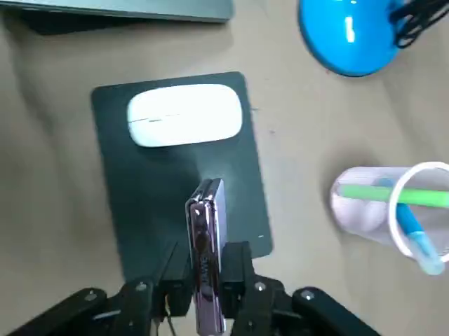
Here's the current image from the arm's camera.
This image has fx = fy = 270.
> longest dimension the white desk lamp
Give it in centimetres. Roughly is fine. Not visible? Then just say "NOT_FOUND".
NOT_FOUND
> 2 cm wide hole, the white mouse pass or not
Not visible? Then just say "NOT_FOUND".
No.
